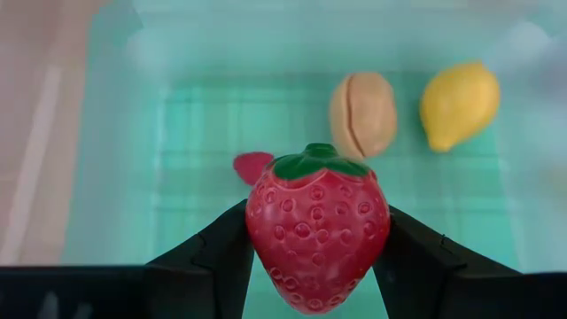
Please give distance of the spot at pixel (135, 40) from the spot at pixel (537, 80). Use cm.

Roughly 26.1cm.

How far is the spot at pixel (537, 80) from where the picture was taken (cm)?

Maybe 19.6cm.

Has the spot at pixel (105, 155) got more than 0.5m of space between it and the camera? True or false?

false

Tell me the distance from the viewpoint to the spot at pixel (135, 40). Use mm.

It's 161mm away.

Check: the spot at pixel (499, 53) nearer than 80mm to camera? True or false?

false

